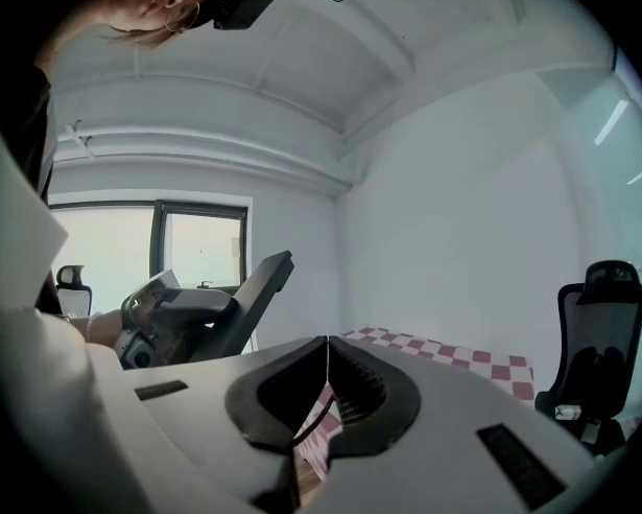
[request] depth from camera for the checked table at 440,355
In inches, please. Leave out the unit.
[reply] 17.3
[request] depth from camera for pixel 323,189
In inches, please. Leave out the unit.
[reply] 69.3
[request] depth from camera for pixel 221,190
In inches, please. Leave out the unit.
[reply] 48.8
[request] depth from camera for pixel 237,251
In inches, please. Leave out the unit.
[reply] 60.6
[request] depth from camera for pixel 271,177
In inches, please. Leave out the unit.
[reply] 55.7
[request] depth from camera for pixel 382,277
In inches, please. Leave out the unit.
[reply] 55.1
